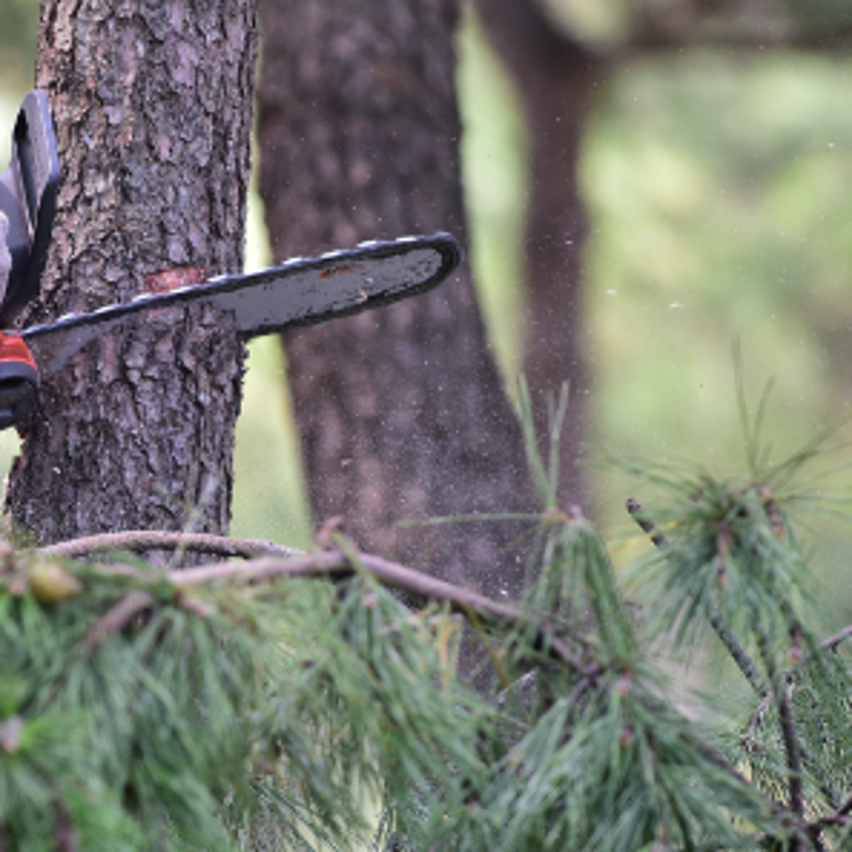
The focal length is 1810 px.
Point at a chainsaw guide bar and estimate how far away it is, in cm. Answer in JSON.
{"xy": [273, 296], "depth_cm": 211.3}
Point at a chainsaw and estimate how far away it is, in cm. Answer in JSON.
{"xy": [41, 351], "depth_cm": 205.8}
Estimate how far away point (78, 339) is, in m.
2.07
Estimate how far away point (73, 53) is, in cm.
220.0
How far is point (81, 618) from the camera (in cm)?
121.5
